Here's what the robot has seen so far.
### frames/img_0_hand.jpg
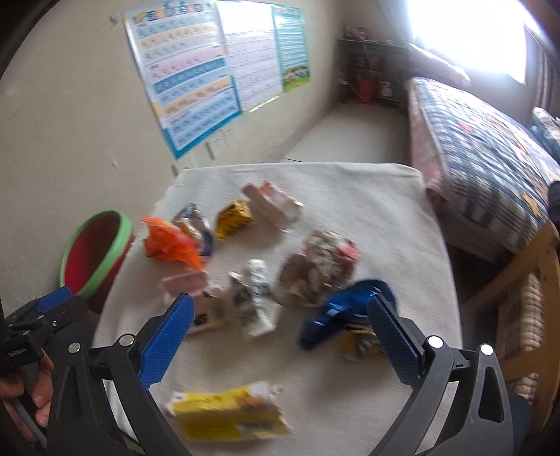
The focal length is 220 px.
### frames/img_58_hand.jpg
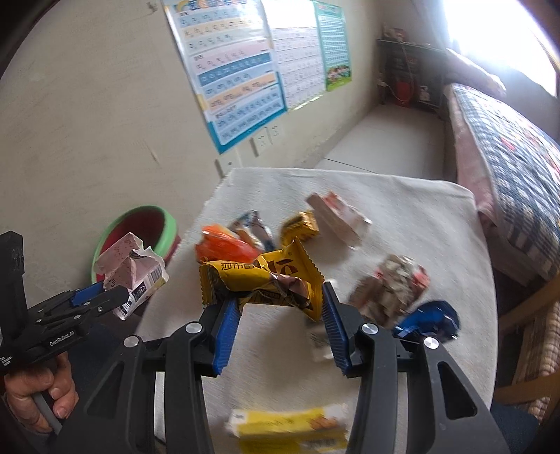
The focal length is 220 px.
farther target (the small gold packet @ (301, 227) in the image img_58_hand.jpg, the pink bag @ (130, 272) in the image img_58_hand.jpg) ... the small gold packet
